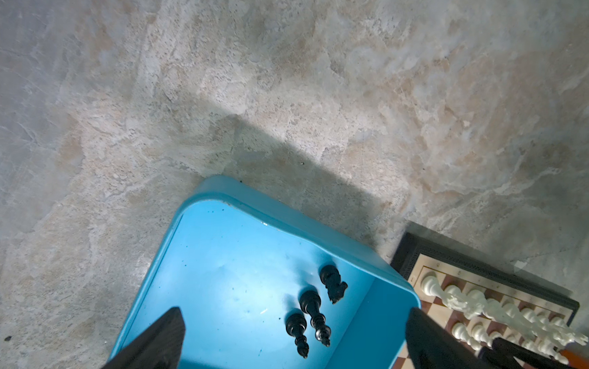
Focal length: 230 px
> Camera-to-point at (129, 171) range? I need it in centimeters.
16.4
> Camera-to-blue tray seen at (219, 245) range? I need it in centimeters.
18.7
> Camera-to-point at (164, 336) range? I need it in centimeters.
7.9
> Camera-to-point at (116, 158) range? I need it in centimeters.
16.1
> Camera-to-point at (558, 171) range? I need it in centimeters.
26.1
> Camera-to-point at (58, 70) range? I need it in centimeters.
14.4
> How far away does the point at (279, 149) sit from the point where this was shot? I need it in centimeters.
18.5
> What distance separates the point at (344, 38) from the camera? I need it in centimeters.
18.0
